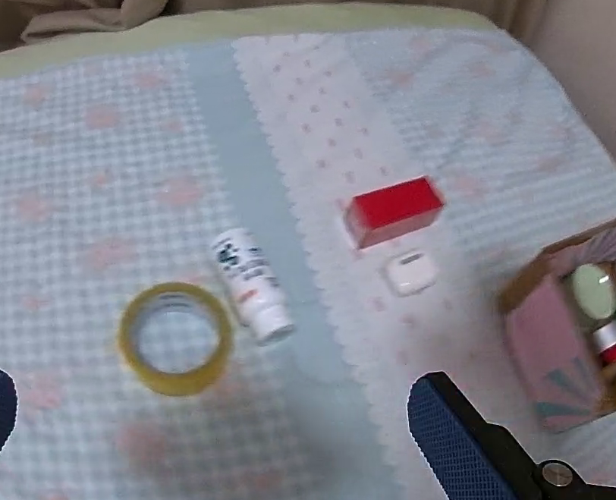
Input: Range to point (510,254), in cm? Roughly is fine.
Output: 56 cm.
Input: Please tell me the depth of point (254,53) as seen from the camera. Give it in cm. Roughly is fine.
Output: 66 cm.
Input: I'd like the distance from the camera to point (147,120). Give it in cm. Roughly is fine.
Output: 57 cm.
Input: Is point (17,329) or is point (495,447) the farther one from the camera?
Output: Point (17,329).
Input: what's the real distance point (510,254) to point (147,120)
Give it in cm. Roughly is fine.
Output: 50 cm.
